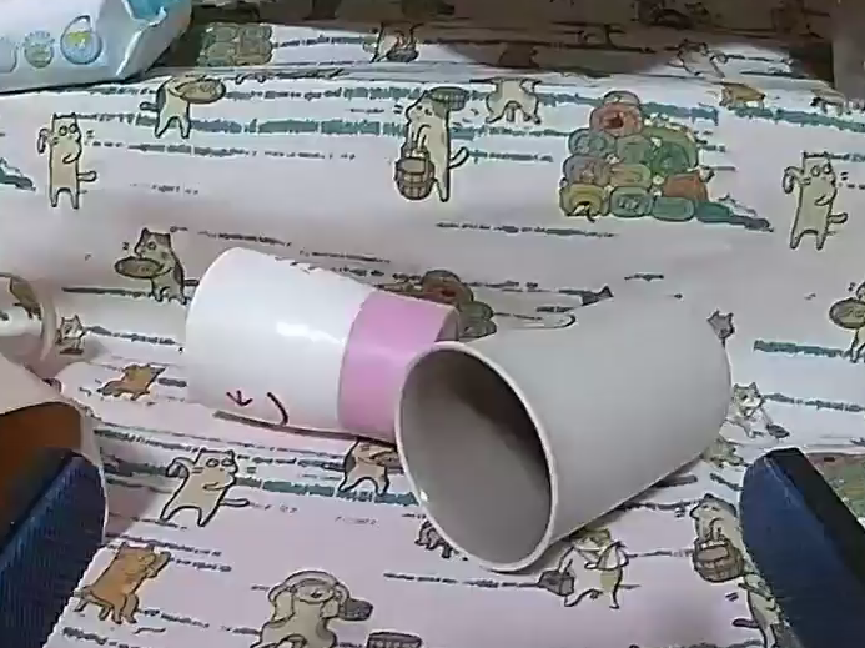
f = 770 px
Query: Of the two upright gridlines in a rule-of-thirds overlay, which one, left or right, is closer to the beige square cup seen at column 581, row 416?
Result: right
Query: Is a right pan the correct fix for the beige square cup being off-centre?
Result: yes
